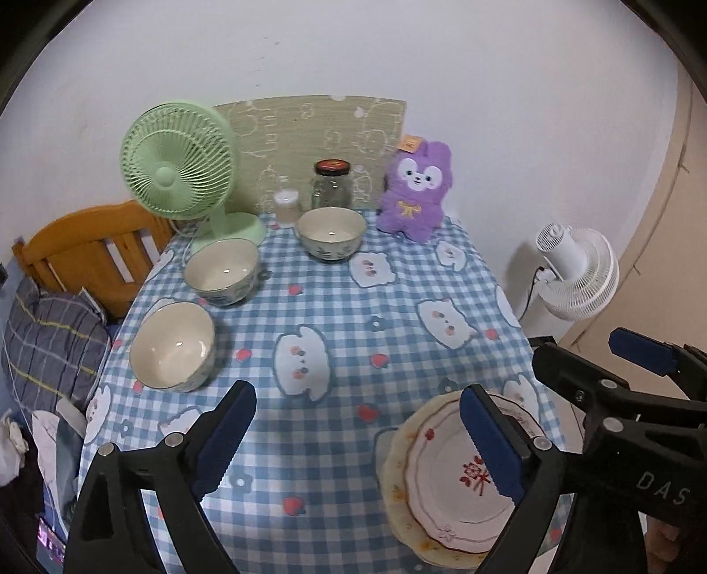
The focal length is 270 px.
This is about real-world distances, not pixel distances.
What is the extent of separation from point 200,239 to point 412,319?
0.45m

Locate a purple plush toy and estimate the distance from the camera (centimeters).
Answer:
(415, 190), 50.8 centimeters

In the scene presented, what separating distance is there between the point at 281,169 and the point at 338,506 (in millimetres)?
614

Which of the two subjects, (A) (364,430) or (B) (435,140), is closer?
(A) (364,430)

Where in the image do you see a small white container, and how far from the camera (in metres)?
[287,206], 0.535 metres

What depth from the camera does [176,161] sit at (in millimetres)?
299

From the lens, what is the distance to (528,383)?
325 millimetres

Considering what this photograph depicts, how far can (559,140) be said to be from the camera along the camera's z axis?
49.4 centimetres

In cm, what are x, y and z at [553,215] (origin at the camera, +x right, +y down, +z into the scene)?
(62.5, -23.9, 66.8)

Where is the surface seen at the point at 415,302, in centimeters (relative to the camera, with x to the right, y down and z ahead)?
(10.1, 2.5, 43.4)

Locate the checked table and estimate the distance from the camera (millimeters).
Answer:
[336, 309], 417 millimeters

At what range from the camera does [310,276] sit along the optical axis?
18.35 inches

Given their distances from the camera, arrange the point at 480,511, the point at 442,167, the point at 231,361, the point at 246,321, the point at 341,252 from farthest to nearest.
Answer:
the point at 442,167 → the point at 341,252 → the point at 246,321 → the point at 231,361 → the point at 480,511

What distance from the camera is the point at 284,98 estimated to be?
1.450ft

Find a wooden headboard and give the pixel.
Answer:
(88, 251)

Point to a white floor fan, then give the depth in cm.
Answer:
[573, 273], 55.5 cm

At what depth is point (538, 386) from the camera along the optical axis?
1.053ft

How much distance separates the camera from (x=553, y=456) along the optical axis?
0.177 ft

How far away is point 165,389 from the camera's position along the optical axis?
0.23 metres

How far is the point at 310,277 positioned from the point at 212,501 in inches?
14.69

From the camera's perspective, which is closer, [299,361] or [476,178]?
[299,361]

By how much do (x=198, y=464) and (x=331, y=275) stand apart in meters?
0.42

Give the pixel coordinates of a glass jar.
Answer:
[332, 183]
